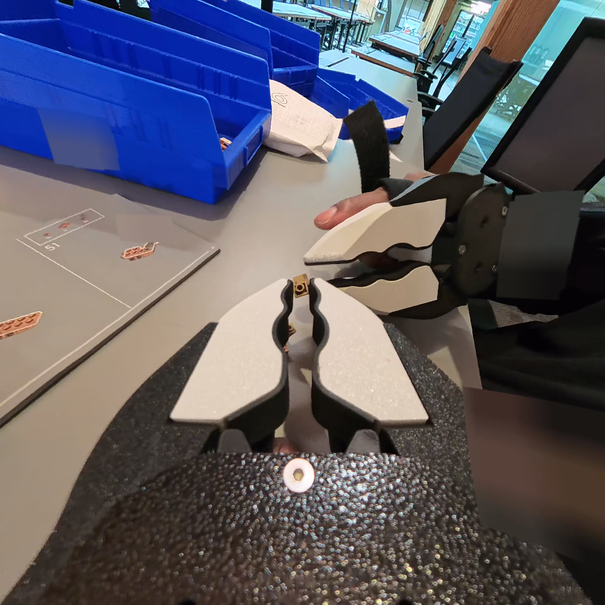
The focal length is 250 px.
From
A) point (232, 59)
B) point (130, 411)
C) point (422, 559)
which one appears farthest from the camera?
point (232, 59)

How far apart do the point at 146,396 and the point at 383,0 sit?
6.620 metres

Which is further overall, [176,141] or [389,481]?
[176,141]

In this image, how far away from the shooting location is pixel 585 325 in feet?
0.797

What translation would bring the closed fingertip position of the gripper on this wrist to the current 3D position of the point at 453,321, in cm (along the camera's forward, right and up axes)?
(11.8, 15.6, -3.0)

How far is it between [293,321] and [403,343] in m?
0.136

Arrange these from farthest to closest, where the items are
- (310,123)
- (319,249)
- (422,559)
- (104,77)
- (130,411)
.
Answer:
(310,123) > (104,77) > (319,249) > (130,411) > (422,559)

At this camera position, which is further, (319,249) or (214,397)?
(319,249)

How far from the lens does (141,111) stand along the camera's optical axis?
8.54 inches

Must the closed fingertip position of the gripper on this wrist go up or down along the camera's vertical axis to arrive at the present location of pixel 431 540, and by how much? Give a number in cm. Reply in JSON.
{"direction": "down", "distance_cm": 4.9}

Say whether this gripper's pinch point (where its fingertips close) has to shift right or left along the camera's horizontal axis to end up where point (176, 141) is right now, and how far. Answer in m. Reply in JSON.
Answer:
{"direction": "left", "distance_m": 0.116}

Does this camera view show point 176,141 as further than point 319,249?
Yes

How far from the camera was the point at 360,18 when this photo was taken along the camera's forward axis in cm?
410.7

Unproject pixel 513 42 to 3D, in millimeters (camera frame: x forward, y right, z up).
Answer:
(1076, 896, 1103)

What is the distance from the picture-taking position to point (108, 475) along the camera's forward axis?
52 mm

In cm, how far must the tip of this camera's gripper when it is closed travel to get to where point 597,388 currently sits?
25.5

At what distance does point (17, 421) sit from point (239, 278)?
16.0cm

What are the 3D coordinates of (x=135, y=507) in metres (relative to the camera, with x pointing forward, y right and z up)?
(0.045, -0.029, -0.036)

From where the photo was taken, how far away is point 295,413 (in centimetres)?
16.9

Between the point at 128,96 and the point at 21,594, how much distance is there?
0.958 ft

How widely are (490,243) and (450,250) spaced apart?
3.0 cm

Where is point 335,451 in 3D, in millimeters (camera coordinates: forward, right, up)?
(160, 21, -94)

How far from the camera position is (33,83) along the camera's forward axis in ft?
0.703

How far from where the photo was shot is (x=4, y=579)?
0.103m

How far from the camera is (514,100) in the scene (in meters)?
3.424

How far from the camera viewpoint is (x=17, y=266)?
187 mm

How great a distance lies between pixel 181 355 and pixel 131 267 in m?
0.171
